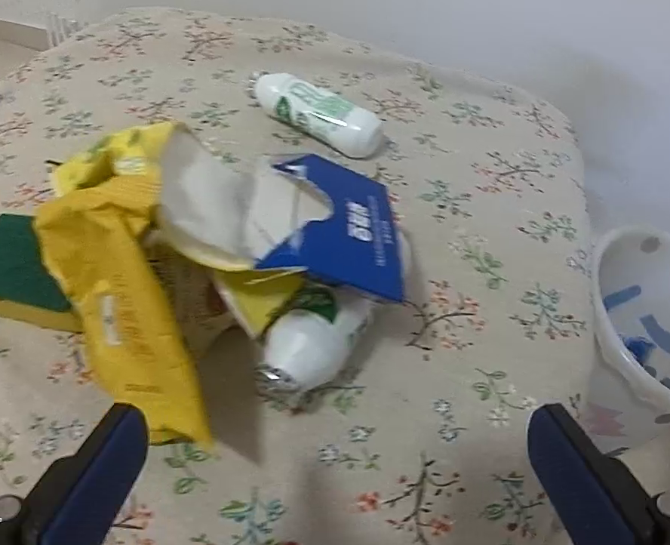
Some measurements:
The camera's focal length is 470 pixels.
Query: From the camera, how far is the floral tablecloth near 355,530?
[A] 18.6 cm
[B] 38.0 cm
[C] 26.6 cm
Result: [A] 18.6 cm
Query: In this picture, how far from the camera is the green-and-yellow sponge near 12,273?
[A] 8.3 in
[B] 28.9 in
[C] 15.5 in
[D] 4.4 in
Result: [A] 8.3 in
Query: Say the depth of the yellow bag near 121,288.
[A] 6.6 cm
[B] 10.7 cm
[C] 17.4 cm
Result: [C] 17.4 cm
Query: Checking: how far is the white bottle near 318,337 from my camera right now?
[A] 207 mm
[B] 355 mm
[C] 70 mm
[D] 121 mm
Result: [A] 207 mm
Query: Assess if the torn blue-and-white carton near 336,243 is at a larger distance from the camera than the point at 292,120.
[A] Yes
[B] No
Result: [B] No
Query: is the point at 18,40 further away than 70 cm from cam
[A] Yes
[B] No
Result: [A] Yes
